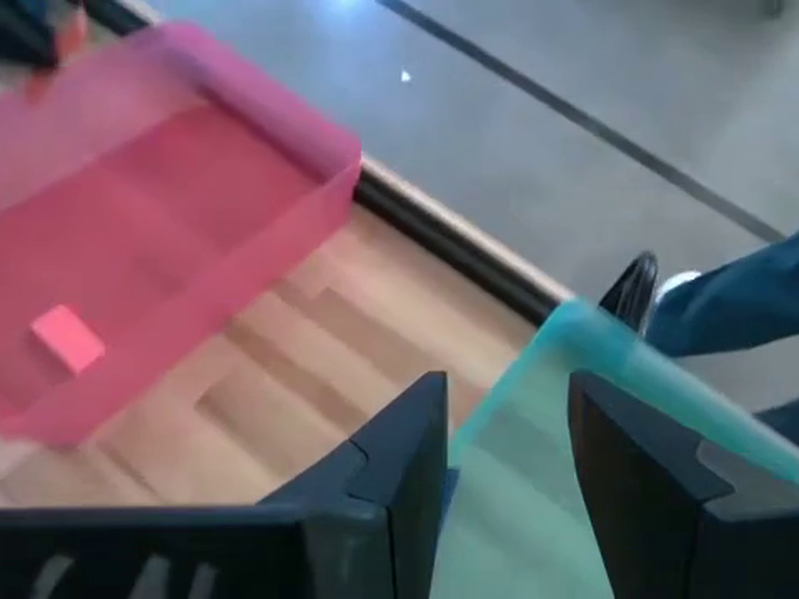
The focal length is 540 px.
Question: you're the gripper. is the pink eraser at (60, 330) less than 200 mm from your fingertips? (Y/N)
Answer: N.

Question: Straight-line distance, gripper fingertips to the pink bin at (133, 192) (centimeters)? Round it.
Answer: 39

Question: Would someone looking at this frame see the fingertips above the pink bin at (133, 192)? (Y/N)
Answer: N.

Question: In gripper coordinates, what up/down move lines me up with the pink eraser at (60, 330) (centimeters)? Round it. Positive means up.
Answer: -7

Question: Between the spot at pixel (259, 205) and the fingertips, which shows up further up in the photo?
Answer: The spot at pixel (259, 205).

